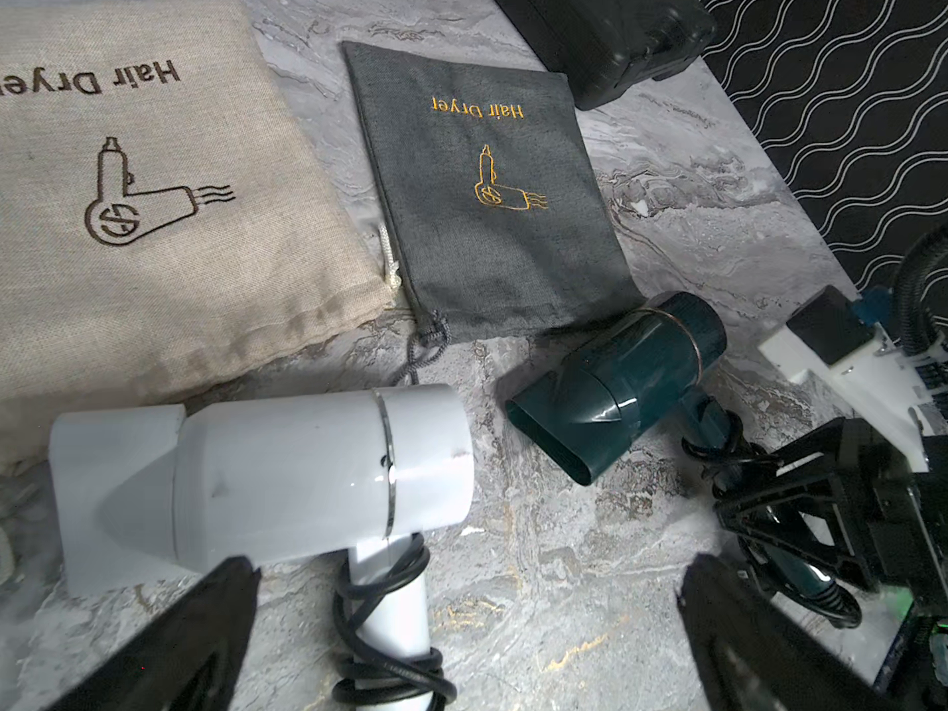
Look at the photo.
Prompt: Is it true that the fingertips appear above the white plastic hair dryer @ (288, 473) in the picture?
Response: No.

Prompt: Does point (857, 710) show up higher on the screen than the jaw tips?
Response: No.

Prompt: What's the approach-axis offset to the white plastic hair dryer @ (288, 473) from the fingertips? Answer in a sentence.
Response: Moving straight along its axis, the tool tip reaches the level of the white plastic hair dryer @ (288, 473) after 0.070 meters.

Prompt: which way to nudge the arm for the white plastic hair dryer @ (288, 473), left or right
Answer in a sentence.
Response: To center on the white plastic hair dryer @ (288, 473), the arm must translate left.

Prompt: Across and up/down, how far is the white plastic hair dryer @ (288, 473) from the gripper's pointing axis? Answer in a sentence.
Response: The alignment correction needed for the white plastic hair dryer @ (288, 473) in the tool frame is 0.073 meters left and 0.036 meters down.

